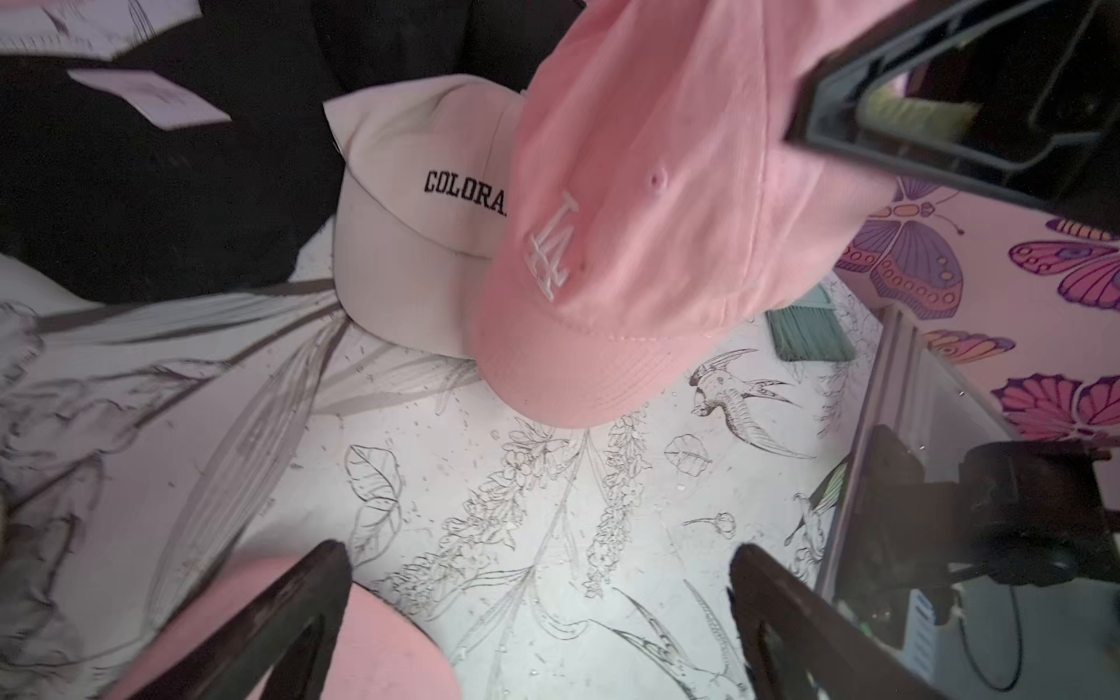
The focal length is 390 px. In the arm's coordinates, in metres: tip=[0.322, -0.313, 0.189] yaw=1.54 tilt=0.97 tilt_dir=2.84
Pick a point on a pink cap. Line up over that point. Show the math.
Pink cap: at (678, 222)
Where the gripper would land: (438, 552)
Error right in the picture: about 0.032 m
Error up in the picture: about 0.086 m
Picture right, in the arm's axes = (cos(yaw), sin(yaw)) = (cos(1.54), sin(1.54)) = (0.031, 1.000)
Picture up, in the arm's axes = (-sin(yaw), cos(yaw)) = (-1.000, 0.031)
Move = error right * picture right + error up * picture up = 0.032 * (0.031, 1.000) + 0.086 * (-1.000, 0.031) = (-0.085, 0.035) m
New position = tip + move = (0.322, -0.313) + (-0.085, 0.035) = (0.237, -0.278) m
Distance to move = sqrt((-0.085)^2 + 0.035^2) = 0.092 m
Lined up before the move (within 0.02 m)? 0.092 >= 0.02, so no
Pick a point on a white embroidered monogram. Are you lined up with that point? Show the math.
White embroidered monogram: at (550, 244)
Where the gripper would land: (438, 552)
Error right in the picture: about 0.005 m
Error up in the picture: about 0.095 m
Picture right, in the arm's axes = (cos(yaw), sin(yaw)) = (cos(1.54), sin(1.54)) = (0.031, 1.000)
Picture up, in the arm's axes = (-sin(yaw), cos(yaw)) = (-1.000, 0.031)
Move = error right * picture right + error up * picture up = 0.005 * (0.031, 1.000) + 0.095 * (-1.000, 0.031) = (-0.095, 0.008) m
New position = tip + move = (0.322, -0.313) + (-0.095, 0.008) = (0.227, -0.305) m
Distance to move = sqrt((-0.095)^2 + 0.008^2) = 0.095 m
Lined up (within 0.02 m)? 0.095 >= 0.02, so no
